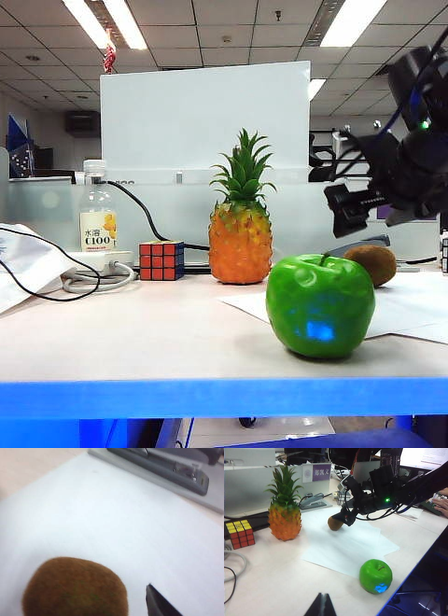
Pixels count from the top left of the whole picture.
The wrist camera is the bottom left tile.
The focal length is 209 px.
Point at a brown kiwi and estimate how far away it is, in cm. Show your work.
Location: (75, 589)
Opposite edges: (26, 586), (125, 586)
Span in the image = 125 − 26 = 99 px
Physical span ≈ 6.4 cm
Distance from the camera = focal length × physical span / span in the image = 209 × 6.4 / 99 = 13.5 cm
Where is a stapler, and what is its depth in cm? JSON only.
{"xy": [164, 456], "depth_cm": 25.3}
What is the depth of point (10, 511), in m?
0.206
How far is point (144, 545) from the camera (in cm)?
21.0
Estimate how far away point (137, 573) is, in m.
0.193
